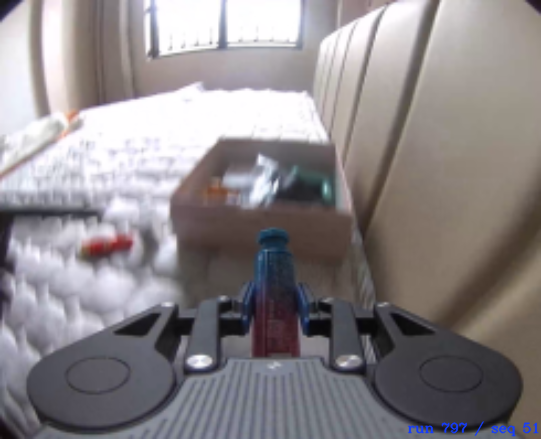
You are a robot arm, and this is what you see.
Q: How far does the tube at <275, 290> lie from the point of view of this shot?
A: 119 mm
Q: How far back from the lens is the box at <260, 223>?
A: 265 mm
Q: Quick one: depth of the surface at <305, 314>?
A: 95 mm
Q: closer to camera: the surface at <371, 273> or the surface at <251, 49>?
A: the surface at <371, 273>
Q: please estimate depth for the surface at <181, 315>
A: 84 mm
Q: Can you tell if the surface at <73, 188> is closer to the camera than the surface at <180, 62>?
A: yes
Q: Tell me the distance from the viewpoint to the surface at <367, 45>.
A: 321 mm
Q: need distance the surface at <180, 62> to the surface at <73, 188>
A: 2011 mm
